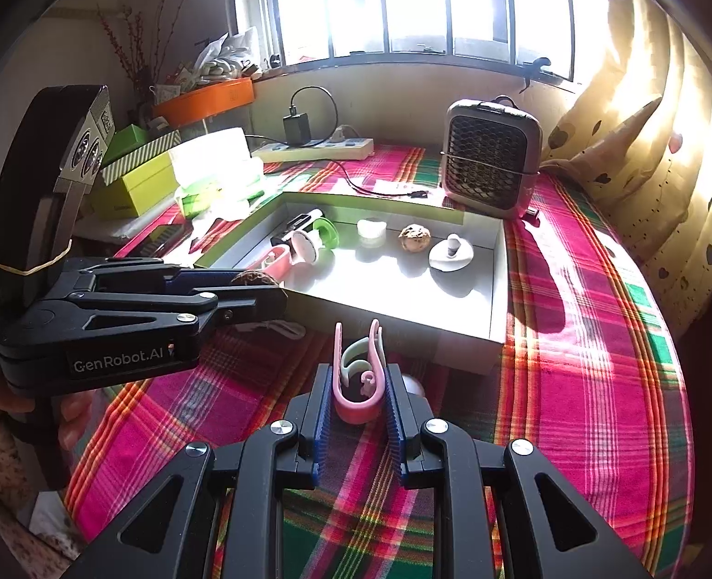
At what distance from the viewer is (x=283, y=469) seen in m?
0.062

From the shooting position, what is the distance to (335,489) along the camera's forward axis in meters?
0.121

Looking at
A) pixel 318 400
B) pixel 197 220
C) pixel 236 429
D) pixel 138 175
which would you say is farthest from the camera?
pixel 138 175

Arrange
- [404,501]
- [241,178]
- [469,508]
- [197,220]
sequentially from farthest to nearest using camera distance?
1. [241,178]
2. [197,220]
3. [404,501]
4. [469,508]

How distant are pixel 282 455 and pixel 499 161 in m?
0.319

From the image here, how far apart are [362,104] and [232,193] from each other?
40.4cm

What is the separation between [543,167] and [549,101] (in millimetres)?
164

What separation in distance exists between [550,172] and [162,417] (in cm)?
67.9

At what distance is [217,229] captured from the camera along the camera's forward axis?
1.097ft

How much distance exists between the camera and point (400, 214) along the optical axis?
273mm

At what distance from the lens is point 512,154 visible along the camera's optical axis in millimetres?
241

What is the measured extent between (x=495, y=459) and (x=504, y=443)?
90 mm

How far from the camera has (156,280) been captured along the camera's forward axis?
0.133 meters

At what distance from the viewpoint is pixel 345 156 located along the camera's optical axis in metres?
0.481

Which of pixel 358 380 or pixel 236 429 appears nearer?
pixel 358 380

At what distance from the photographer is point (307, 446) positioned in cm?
7.1

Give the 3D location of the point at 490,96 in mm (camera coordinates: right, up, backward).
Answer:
(283, 410, -444)

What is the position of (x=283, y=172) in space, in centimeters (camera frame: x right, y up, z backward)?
(-13.1, 21.4, -47.1)

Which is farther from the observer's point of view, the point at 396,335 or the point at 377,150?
the point at 377,150

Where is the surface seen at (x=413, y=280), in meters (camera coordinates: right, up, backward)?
(0.047, 0.008, -0.230)

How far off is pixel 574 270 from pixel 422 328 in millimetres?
208

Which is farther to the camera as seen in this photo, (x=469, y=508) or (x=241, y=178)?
(x=241, y=178)

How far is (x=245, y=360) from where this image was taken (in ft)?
0.610
